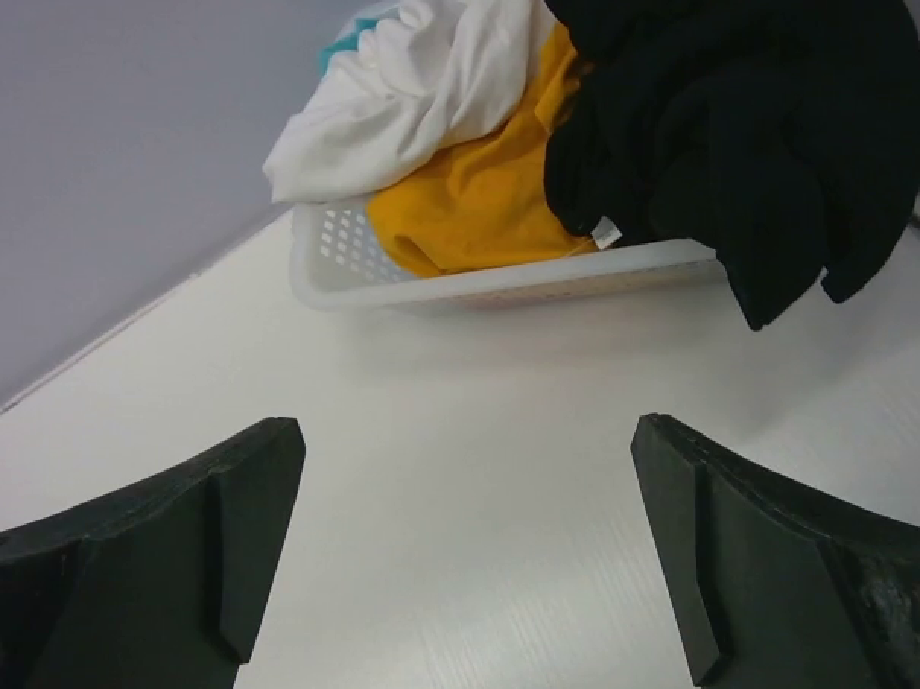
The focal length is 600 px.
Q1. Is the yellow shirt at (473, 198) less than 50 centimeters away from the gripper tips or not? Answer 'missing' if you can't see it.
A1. Yep

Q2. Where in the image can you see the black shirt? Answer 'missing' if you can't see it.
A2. (745, 122)

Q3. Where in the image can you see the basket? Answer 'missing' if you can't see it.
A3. (458, 283)

